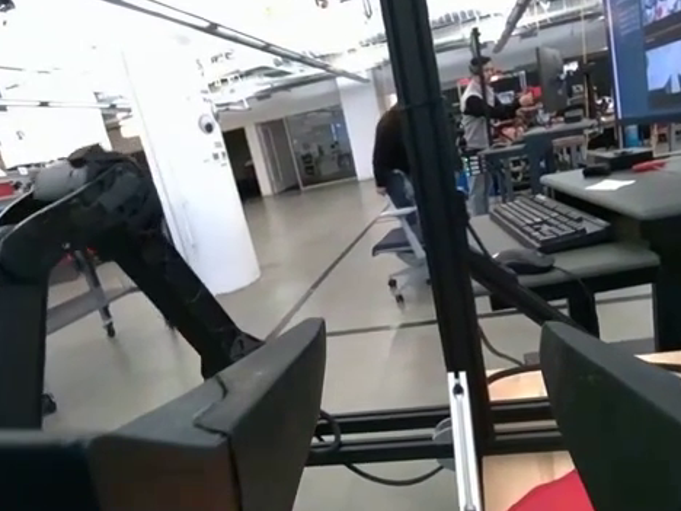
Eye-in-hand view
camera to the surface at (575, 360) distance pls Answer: About 8.4 centimeters.
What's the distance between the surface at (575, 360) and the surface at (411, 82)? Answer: Approximately 37.5 centimeters.
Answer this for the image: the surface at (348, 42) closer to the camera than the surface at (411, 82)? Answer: Nope.
